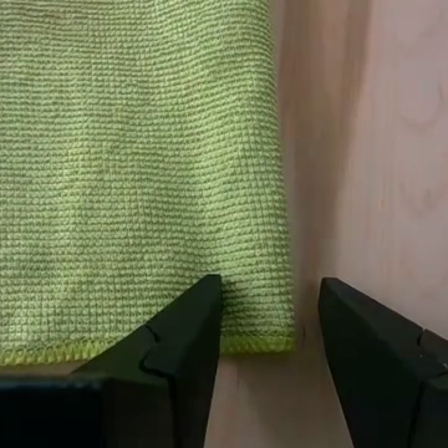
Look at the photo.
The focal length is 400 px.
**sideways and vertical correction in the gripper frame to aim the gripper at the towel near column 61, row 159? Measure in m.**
Move the gripper 0.060m left and 0.035m up.

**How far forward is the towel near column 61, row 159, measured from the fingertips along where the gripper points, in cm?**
1.5cm from the fingertips.

